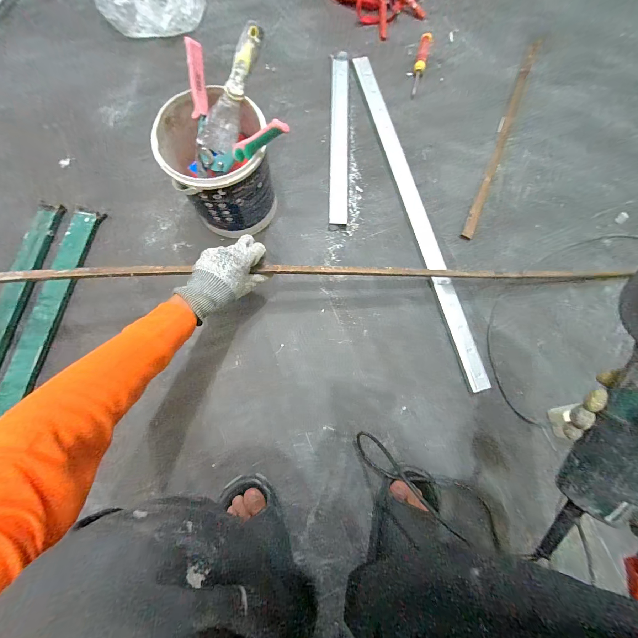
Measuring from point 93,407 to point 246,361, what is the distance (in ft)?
1.00

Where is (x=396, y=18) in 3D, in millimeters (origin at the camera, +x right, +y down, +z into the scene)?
(205, -797, 733)

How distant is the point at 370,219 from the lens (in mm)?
637

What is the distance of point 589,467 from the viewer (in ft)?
0.92

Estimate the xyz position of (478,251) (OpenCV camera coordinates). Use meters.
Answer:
(0.375, -0.158, 0.651)

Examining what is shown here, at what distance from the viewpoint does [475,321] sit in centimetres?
60.8

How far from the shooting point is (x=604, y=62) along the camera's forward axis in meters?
0.87

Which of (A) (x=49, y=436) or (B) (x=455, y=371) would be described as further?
(B) (x=455, y=371)

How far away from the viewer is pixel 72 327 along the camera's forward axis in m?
0.57

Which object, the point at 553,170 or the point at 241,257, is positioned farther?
the point at 553,170

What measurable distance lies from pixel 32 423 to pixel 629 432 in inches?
21.37

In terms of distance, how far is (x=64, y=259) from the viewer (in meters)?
0.57

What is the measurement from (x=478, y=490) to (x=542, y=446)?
6.40 inches

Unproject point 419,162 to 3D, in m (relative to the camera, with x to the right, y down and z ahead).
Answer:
(0.244, -0.382, 0.675)

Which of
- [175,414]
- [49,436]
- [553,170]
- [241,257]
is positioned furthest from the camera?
[553,170]

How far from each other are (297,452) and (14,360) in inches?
22.51

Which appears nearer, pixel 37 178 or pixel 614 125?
pixel 37 178

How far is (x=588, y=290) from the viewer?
0.58 meters

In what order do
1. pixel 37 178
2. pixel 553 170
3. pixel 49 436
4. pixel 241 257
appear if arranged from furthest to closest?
pixel 553 170, pixel 37 178, pixel 241 257, pixel 49 436

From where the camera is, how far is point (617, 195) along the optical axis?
65.9cm

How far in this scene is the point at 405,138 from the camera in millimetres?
690

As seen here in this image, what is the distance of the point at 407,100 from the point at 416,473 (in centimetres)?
87.7

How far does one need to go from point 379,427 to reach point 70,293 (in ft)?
2.28
